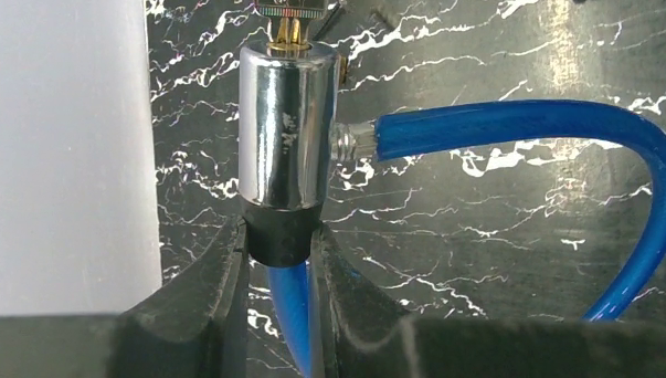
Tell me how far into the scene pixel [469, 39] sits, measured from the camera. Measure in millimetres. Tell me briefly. Depth: 430 mm.
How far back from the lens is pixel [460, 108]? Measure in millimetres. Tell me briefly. 141 mm.
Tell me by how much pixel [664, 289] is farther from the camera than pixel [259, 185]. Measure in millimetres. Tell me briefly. About 242 mm further away.
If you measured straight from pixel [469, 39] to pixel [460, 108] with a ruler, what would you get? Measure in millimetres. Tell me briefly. I get 320 mm.
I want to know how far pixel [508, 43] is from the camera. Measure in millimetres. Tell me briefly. I'd say 412 mm.
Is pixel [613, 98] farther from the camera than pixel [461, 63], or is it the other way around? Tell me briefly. Pixel [461, 63], I'd say.
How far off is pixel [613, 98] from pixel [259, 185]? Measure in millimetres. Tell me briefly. About 346 mm, straight-line.
